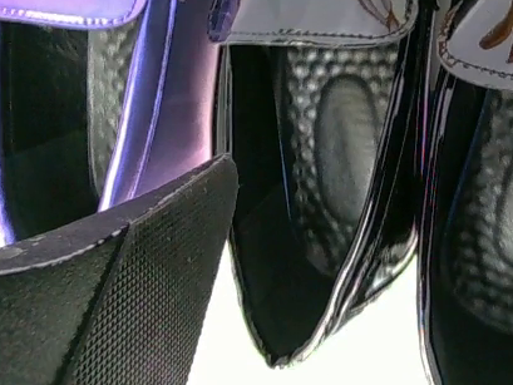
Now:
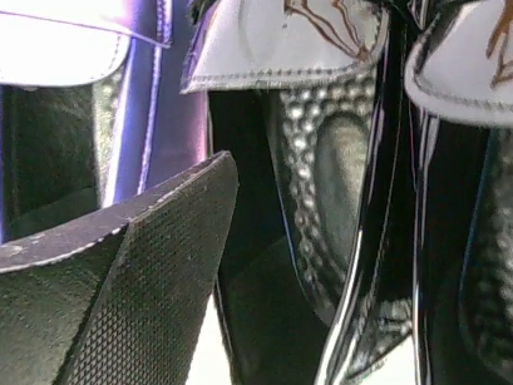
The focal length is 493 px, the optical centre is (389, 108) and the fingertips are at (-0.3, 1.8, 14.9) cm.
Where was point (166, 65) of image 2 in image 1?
[179, 17]
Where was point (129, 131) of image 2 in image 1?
[142, 79]
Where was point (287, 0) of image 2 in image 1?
out of view
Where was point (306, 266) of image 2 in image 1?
[299, 214]
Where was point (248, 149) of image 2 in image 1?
[257, 102]
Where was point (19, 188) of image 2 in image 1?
[14, 127]
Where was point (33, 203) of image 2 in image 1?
[27, 142]
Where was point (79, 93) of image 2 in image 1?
[73, 36]
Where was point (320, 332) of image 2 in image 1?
[313, 274]
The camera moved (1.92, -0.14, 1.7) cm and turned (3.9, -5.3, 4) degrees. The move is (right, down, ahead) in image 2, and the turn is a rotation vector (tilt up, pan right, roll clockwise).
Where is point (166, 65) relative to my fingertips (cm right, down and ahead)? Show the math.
Match in image 1: (179, 17)
Lens distortion: small
Corrected for the turn = (179, 17) rotated by (-3.9, 5.3, -4) degrees = (228, 66)
Disparity in x = 228 - 166 = 62 px
Pixels from centre = 228 - 389 = -161 px
Depth = (focal length * move right - pixels from centre * move ahead) / disparity = (493 * 1.92 - (-161) * 1.7) / 62 = (946.56 - (-273.7)) / 62 = 1220.26 / 62 = 19.7 cm
Right of the camera = (x - centre x) * depth / focal length = (166 - 389) * 19.7 / 493 = -8.9 cm
Down from the camera = (y - centre y) * depth / focal length = (65 - 108) * 19.7 / 493 = -1.7 cm
Offset = (right, down, depth) - fingertips = (-8.9, -1.7, 19.7) - (-0.3, 1.8, 14.9) = (-8.6, -3.5, 4.8) cm
Between the fingers? no
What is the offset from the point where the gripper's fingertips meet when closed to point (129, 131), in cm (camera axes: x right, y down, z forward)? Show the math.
Match in image 1: (142, 79)
Lens distortion: small
Corrected for the turn = (142, 79) rotated by (-3.9, 5.3, -4) degrees = (197, 128)
Disparity in x = 197 - 129 = 68 px
Pixels from centre = 197 - 389 = -192 px
Depth = (focal length * move right - pixels from centre * move ahead) / disparity = (493 * 1.92 - (-192) * 1.7) / 68 = (946.56 - (-326.4)) / 68 = 1272.96 / 68 = 18.7 cm
Right of the camera = (x - centre x) * depth / focal length = (129 - 389) * 18.7 / 493 = -9.9 cm
Down from the camera = (y - centre y) * depth / focal length = (131 - 108) * 18.7 / 493 = 0.9 cm
Offset = (right, down, depth) - fingertips = (-9.9, 0.9, 18.7) - (-0.3, 1.8, 14.9) = (-9.6, -0.9, 3.8) cm
Between the fingers? no
